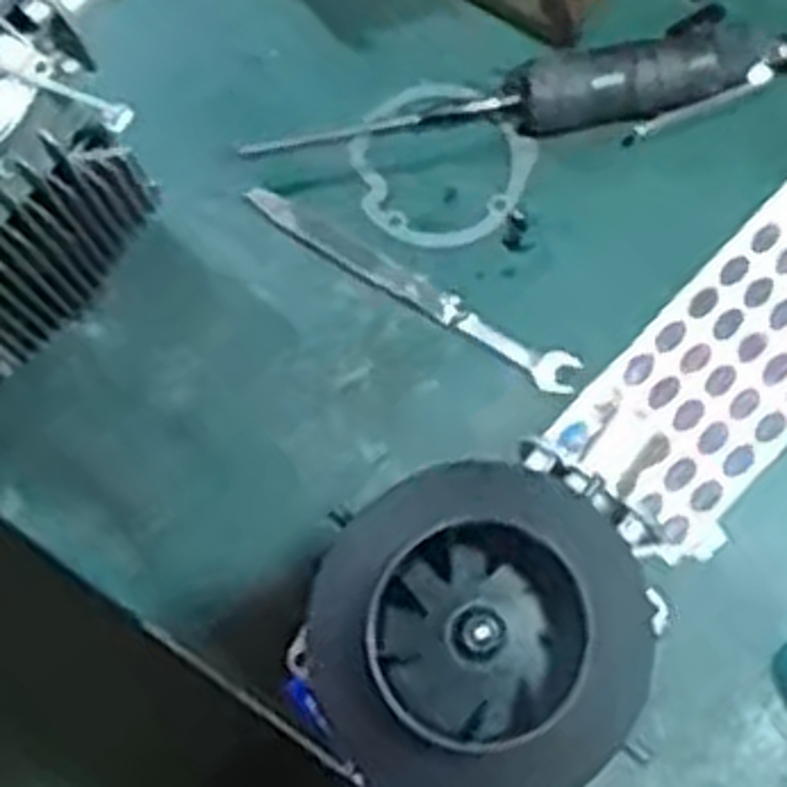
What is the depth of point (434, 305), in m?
0.829
